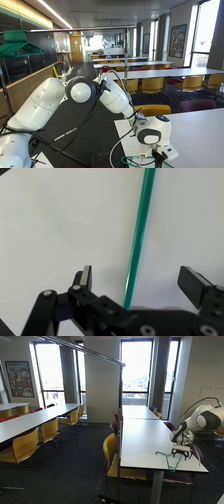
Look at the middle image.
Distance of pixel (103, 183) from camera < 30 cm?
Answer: yes
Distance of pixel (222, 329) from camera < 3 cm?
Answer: no
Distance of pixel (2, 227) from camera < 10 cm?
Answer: no
